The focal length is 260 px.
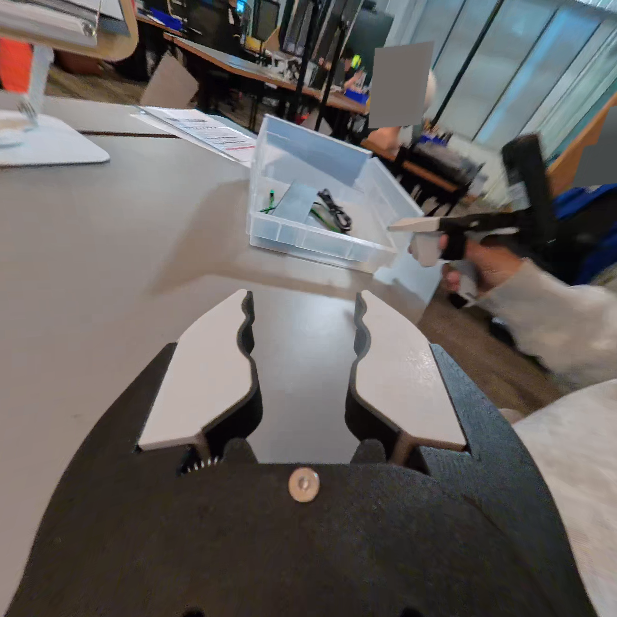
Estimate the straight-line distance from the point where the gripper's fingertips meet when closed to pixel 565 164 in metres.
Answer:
2.884

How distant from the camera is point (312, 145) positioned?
0.495 m

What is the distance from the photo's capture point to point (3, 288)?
0.196 meters

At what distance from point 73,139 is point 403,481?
57.0cm

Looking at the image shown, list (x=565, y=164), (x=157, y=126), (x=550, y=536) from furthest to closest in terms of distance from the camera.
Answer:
(x=565, y=164), (x=157, y=126), (x=550, y=536)

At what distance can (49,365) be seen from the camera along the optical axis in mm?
169

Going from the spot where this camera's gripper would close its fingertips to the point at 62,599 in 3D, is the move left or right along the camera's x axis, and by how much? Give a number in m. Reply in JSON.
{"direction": "left", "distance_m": 0.035}

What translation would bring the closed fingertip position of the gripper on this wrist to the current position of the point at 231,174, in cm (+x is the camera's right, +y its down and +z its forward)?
(-14.2, -24.2, 34.1)

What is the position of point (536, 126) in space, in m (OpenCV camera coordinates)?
(4.125, -3.288, 4.684)

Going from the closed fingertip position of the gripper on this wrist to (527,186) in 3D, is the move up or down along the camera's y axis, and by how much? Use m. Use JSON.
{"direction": "up", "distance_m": 0.126}

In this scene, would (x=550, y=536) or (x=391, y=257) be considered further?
(x=391, y=257)

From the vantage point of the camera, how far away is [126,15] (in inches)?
12.47

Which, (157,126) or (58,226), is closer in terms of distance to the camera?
(58,226)

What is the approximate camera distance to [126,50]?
324 mm

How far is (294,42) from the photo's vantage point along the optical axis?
92.0cm

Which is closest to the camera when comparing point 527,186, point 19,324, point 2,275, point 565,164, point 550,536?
point 550,536

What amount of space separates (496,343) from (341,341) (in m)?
1.982

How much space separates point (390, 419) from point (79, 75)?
4.759 metres

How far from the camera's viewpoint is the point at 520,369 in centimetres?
166.4

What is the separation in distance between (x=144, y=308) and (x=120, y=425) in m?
0.186

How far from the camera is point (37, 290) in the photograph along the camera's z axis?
20.3 cm

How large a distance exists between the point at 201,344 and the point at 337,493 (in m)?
0.063

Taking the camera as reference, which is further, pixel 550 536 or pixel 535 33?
pixel 535 33

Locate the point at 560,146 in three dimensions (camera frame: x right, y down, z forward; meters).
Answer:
(4.182, -2.698, 4.299)

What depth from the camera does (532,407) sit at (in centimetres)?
142.8

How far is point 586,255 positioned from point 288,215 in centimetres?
209.9

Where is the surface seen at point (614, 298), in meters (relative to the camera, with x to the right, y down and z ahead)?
(0.355, -0.012, 0.300)
